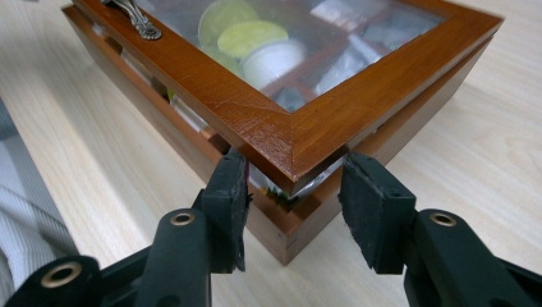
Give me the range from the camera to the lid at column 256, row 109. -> Looks like 0.102 m.
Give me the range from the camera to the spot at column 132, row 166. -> Looks like 0.190 m.
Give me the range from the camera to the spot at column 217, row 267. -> Looks like 0.074 m.
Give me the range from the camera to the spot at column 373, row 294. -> Looks like 0.141 m.
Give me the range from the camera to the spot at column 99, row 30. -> Looks like 0.197 m.
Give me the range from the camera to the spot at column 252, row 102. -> Looks like 0.106 m.
